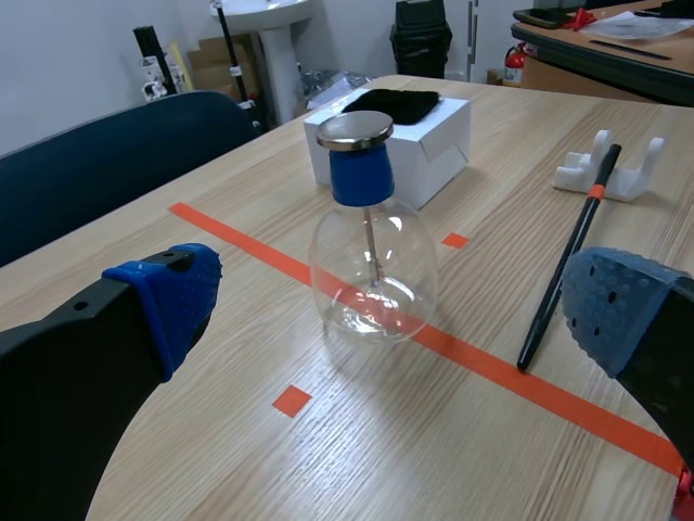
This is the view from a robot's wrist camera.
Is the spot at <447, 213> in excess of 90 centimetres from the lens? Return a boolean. false
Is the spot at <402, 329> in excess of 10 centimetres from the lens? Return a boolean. true
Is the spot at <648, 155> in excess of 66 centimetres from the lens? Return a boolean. false
